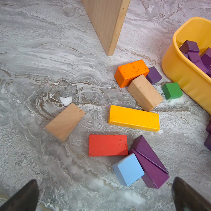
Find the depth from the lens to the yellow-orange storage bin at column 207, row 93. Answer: Close to 25.5 cm.
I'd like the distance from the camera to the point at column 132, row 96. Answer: It's 27.0 cm away.
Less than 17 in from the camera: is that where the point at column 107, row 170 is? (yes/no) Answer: yes
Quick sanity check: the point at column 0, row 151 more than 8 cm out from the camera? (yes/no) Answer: yes
